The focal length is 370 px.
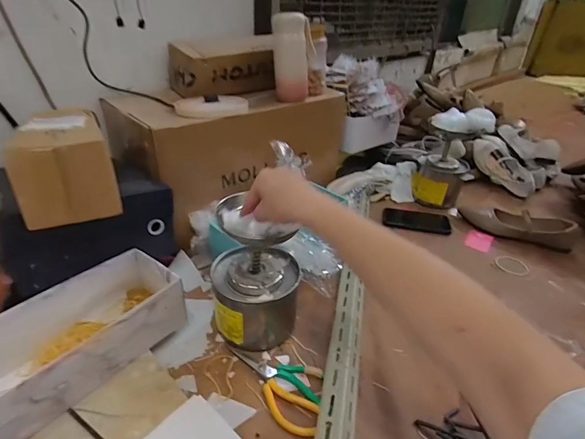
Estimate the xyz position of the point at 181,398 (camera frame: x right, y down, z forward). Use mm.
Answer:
(-147, 238, 488)

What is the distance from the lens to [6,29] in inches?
24.26

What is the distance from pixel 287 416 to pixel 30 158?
0.444 m

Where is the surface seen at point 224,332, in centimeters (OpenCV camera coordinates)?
(-10.9, 18.1, 58.7)

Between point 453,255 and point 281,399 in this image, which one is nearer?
point 281,399

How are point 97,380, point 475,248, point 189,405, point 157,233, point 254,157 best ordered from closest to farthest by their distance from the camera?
point 189,405 < point 97,380 < point 157,233 < point 475,248 < point 254,157

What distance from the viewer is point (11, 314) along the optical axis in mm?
493

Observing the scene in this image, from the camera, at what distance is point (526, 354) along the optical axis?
0.257 m

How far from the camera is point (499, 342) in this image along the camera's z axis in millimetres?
267

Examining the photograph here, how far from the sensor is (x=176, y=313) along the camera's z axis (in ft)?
1.860

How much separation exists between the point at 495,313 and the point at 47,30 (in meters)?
0.834

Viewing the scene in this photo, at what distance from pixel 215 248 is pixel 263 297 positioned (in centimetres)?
21.4

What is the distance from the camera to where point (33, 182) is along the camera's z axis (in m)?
0.421

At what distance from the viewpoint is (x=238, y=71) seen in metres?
0.850

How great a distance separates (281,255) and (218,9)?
67.9 centimetres

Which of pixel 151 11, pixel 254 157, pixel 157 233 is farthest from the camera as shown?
pixel 254 157

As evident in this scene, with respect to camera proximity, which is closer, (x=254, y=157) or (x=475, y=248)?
(x=475, y=248)

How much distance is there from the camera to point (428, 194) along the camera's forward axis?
992mm

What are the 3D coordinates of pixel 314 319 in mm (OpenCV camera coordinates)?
(39, 177, 647)

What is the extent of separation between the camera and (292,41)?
2.542 ft

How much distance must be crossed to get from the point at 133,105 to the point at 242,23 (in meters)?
0.404

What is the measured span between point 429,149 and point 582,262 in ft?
1.841

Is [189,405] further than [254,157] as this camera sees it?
No
